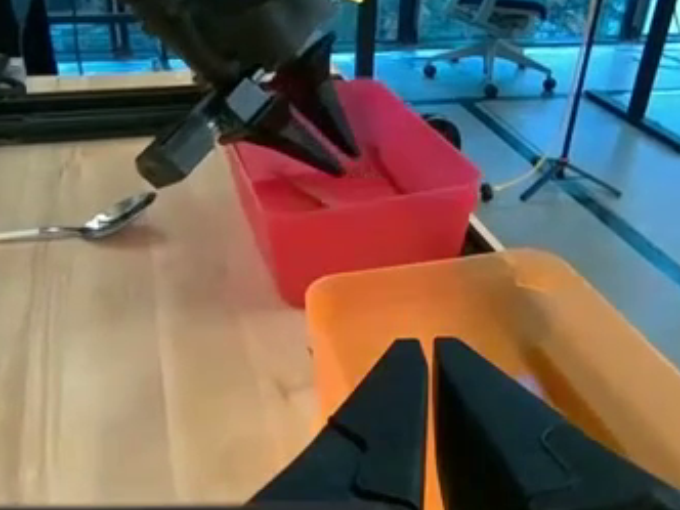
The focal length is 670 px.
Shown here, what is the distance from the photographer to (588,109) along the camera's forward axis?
10.805 feet

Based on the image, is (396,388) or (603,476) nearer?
(603,476)

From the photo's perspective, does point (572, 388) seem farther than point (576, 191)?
No

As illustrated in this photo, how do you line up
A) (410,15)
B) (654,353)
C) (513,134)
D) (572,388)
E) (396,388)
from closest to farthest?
(396,388) → (654,353) → (572,388) → (513,134) → (410,15)

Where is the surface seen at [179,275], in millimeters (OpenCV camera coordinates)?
(-97, 12, 409)

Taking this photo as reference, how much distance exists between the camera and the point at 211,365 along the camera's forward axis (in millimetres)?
343

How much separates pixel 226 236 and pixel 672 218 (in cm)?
227.5

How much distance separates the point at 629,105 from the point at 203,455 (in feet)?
10.977

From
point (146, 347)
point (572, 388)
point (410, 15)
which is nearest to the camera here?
point (572, 388)

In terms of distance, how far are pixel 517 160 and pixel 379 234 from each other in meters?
2.490

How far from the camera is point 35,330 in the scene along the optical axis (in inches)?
14.14

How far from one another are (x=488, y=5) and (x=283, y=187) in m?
3.113

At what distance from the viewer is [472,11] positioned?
3.342 metres

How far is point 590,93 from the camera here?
3.389 m

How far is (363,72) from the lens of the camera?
270.5 centimetres

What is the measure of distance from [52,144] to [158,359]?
1.002 ft

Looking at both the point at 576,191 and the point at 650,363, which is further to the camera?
the point at 576,191

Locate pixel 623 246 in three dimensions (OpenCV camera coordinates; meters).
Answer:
(0.936, -0.027, 2.151)

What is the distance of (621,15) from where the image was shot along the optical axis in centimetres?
370.5

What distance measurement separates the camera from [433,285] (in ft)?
1.018

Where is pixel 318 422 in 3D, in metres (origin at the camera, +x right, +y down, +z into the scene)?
(-0.010, 0.078, 0.312)

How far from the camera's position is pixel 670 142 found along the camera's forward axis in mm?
2930

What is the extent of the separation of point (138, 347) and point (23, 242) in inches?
5.46
